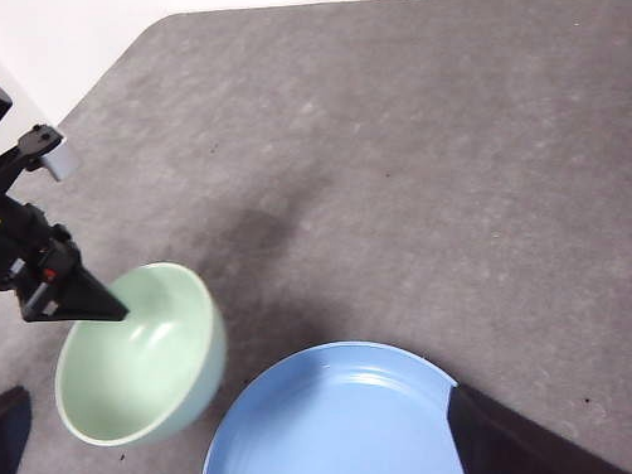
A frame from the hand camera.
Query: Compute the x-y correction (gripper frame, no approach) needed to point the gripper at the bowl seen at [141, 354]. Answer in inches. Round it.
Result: Move the gripper 3 inches to the left and 6 inches down.
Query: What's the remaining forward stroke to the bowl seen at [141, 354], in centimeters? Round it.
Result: 29 centimeters from the fingertips.
